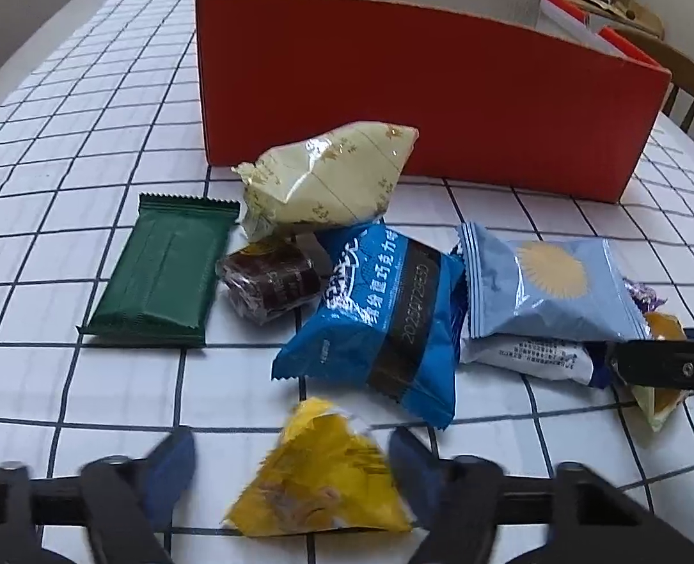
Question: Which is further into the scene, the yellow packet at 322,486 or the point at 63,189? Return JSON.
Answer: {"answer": "point at 63,189"}

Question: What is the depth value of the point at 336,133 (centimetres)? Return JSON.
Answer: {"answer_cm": 19.2}

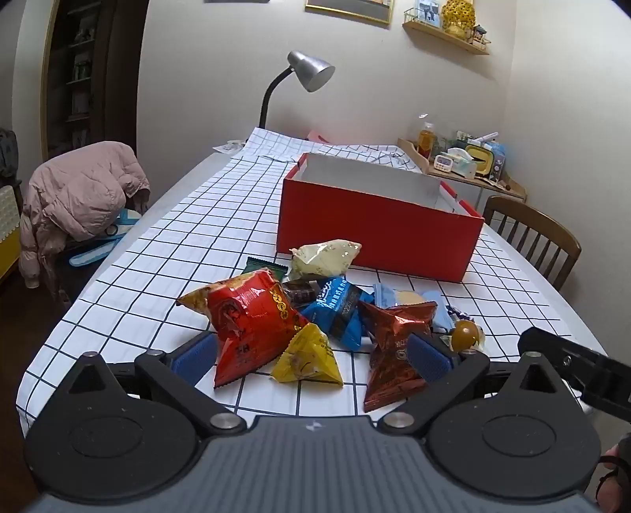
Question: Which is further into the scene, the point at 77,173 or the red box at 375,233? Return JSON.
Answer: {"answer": "point at 77,173"}

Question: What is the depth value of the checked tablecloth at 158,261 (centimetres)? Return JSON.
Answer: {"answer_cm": 35.9}

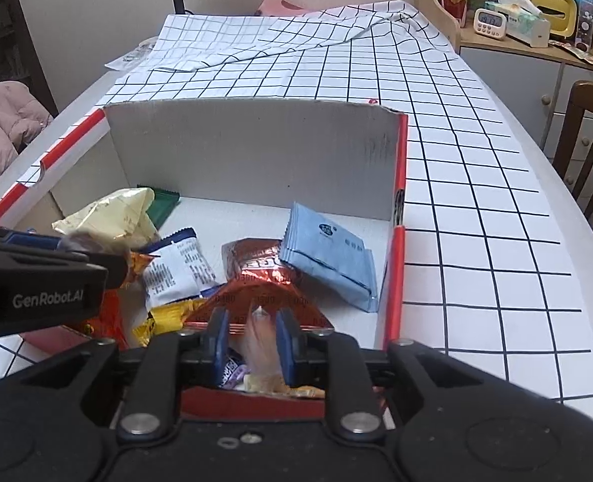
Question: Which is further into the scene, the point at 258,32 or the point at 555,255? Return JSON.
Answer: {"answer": "point at 258,32"}

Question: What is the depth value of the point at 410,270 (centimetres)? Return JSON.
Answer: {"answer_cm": 29.5}

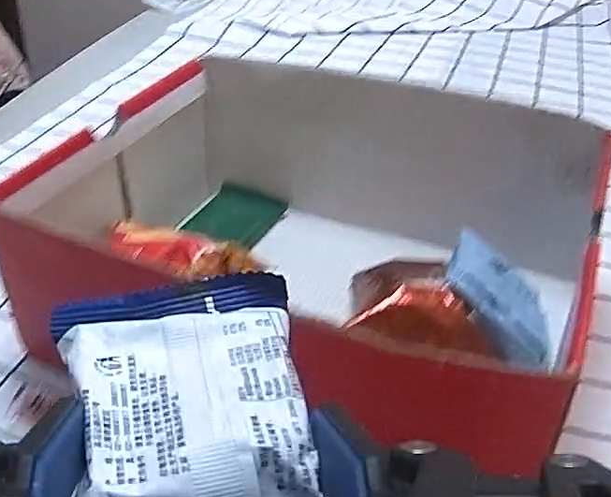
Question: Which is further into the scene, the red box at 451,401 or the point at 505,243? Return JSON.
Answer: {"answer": "point at 505,243"}

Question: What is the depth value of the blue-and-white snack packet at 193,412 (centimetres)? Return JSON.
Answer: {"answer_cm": 13.8}

